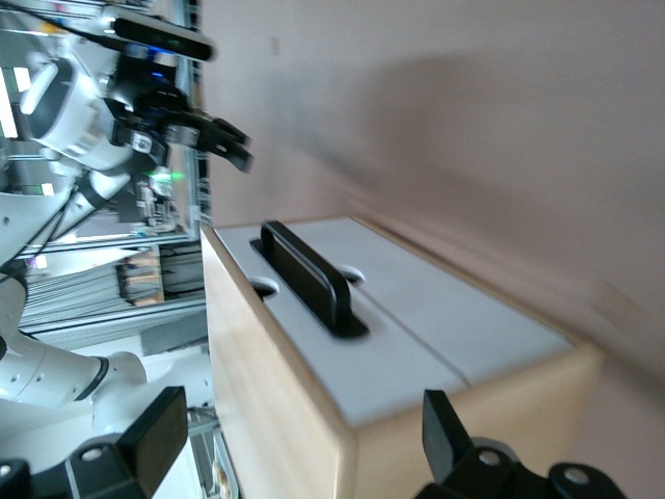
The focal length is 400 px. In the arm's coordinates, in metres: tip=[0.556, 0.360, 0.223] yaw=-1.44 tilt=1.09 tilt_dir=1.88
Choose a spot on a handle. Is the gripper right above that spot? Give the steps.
Handle: at (317, 283)
Going straight down, the gripper lands at: (612, 295)
Offset right in the picture ~ -0.126 m
Offset up in the picture ~ -0.003 m
Picture right, in the arm's axes = (cos(yaw), sin(yaw)) = (cos(-1.44), sin(-1.44)) = (0.130, -0.991)
Picture up, in the arm's axes = (-sin(yaw), cos(yaw)) = (0.991, 0.130)
Move = offset right * picture right + offset up * picture up = -0.126 * (0.130, -0.991) + (-0.003) * (0.991, 0.130) = (-0.019, 0.124) m
New position = tip + move = (0.556, 0.360) + (-0.019, 0.124) = (0.537, 0.484) m
Distance to move = sqrt((-0.019)**2 + 0.124**2) = 0.125 m
Lined up (within 0.02 m)? 0.125 >= 0.02, so no
